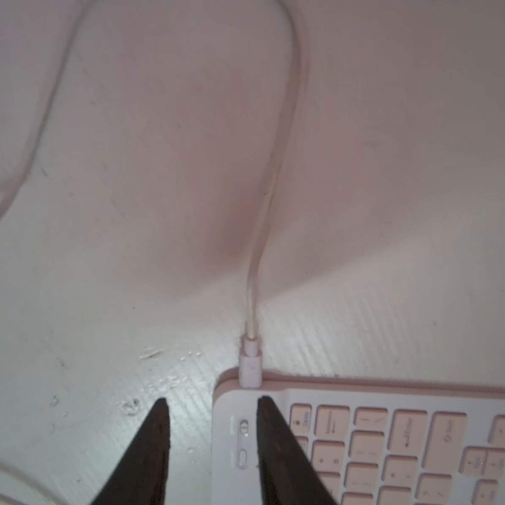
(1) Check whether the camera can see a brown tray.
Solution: nope
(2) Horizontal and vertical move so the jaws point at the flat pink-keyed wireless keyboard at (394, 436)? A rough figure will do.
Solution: right by 84 mm / down by 45 mm
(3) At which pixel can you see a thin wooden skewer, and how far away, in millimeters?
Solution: thin wooden skewer not visible
